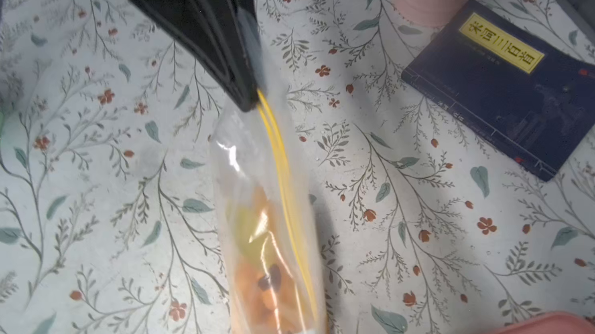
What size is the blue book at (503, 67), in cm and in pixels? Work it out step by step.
Physical span ≈ 17.7 cm
Edge pixels: (446, 26), (589, 129)
Span in pixels = √((589 - 446)² + (129 - 26)²) = 176 px
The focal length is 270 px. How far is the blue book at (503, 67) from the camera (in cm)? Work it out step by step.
Depth = focal length · physical span / span in pixels = 270 · 17.7 / 176 = 27.2 cm
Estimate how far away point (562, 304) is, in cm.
22.6
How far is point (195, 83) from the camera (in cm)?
30.6
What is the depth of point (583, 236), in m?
0.244
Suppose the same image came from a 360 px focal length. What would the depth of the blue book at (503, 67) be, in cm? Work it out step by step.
Depth = focal length · physical span / span in pixels = 360 · 17.7 / 176 = 36.2 cm
